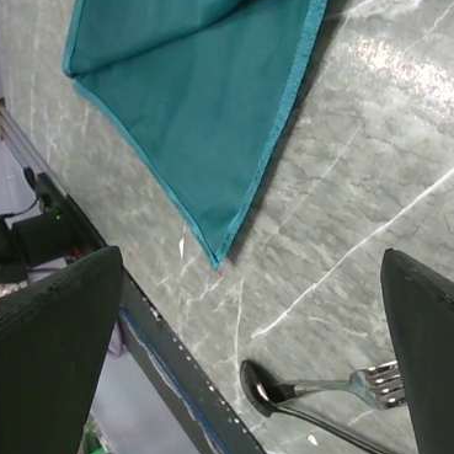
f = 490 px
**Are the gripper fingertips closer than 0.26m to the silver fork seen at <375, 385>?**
Yep.

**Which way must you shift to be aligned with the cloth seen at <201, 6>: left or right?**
left

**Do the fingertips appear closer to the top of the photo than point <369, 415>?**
Yep.

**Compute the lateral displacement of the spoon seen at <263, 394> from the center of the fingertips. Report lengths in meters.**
0.003 to the right

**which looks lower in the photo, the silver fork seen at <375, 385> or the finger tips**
The silver fork seen at <375, 385>.

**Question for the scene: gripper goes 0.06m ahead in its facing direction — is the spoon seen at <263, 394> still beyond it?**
Nope.

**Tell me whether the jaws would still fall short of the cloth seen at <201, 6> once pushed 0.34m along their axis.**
Nope.

